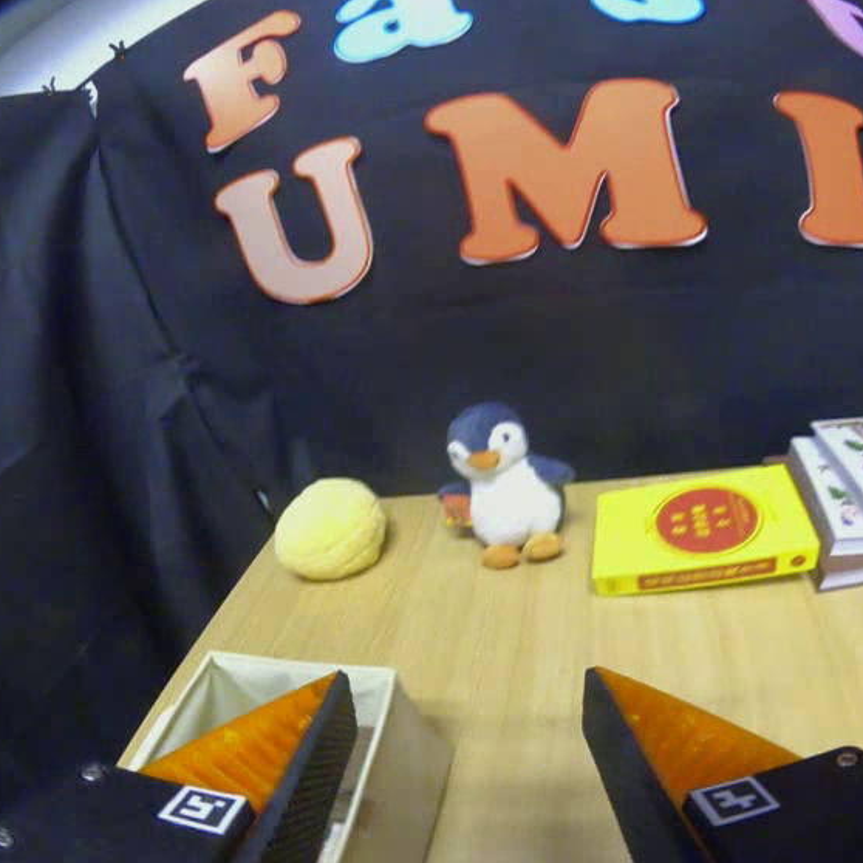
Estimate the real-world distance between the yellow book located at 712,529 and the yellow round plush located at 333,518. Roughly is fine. 471mm
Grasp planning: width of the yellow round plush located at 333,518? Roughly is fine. 148mm
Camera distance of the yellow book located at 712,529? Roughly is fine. 529mm
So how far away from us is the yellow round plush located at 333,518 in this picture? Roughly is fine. 649mm
